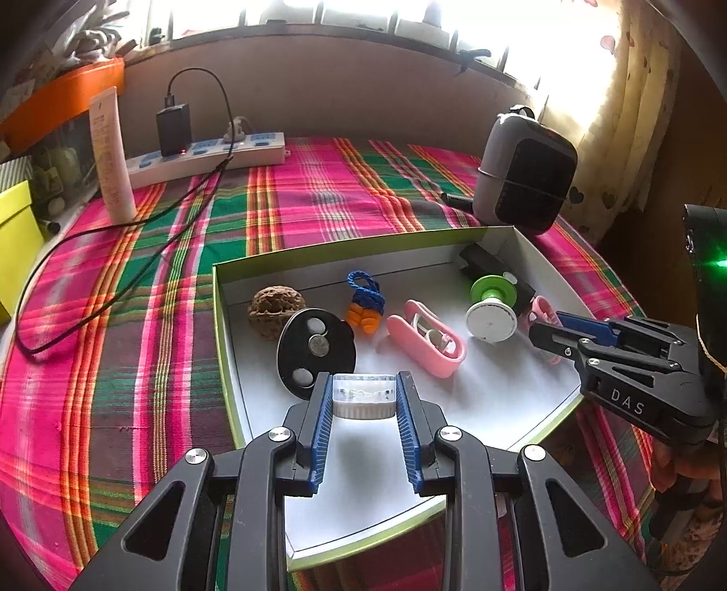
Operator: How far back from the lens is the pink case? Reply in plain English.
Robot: Estimated at 15.1cm.
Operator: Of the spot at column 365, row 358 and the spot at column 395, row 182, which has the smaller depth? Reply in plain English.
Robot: That would be the spot at column 365, row 358.
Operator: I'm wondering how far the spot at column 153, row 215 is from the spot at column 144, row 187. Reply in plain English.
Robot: Best guess: 9.4cm.
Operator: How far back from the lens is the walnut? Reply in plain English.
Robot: Around 13.8cm.
